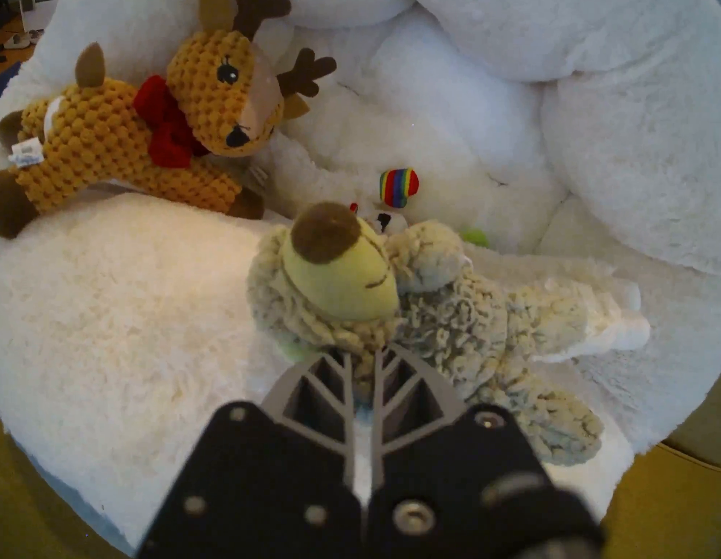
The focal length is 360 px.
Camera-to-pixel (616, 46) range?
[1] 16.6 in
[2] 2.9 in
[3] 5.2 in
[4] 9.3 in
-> [3]
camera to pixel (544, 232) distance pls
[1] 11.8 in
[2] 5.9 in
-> [1]
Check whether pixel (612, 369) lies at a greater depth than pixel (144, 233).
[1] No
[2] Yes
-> [2]
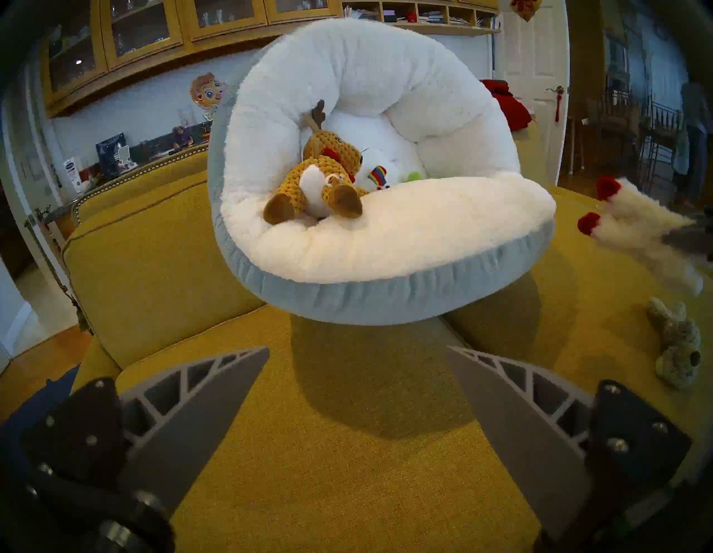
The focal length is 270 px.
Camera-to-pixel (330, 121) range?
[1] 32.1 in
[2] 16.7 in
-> [2]
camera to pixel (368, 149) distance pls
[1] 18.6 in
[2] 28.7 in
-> [1]
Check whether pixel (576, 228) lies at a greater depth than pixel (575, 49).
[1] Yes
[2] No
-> [2]
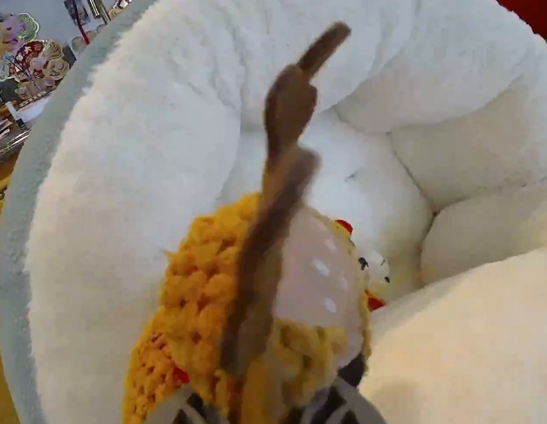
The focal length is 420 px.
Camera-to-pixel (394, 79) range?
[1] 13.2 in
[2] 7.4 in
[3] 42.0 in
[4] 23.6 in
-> [1]
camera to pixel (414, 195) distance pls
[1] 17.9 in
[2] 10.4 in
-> [1]
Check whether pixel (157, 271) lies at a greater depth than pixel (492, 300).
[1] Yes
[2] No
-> [2]
